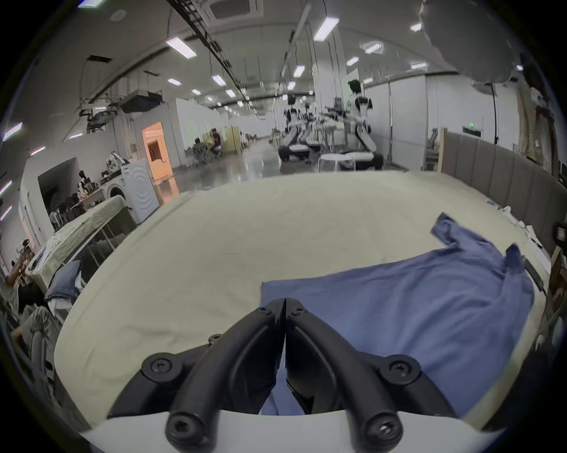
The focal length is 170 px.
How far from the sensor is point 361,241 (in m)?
0.357

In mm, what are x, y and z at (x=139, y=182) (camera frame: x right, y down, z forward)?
(-2025, -627, 1723)

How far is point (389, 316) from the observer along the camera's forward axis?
19.2 centimetres

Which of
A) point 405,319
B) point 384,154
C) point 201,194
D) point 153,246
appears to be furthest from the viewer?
point 384,154

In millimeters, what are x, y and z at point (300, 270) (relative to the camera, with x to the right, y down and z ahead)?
(32, 81, 310)

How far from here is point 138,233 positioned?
543 mm

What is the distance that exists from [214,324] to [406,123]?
360.5 cm

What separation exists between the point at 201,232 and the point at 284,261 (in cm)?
29.3

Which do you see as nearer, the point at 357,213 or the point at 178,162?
the point at 357,213

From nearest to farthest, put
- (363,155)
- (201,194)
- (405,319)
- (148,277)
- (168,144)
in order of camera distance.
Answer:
(405,319), (148,277), (201,194), (363,155), (168,144)

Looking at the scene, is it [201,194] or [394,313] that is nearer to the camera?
[394,313]

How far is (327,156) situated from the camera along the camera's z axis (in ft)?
4.990

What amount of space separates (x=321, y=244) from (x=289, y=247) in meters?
0.071

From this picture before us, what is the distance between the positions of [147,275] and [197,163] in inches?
269.08

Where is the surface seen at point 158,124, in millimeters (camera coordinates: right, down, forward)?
(-5180, -4235, 4768)

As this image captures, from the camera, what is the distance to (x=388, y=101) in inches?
90.79

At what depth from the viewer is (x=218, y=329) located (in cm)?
21.5

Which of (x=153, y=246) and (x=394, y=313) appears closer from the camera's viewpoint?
(x=394, y=313)

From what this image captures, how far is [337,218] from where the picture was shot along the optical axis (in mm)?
461

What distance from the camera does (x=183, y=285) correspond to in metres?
0.296

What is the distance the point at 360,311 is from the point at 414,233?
0.291m

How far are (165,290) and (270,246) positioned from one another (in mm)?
258

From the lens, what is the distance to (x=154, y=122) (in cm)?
461.4
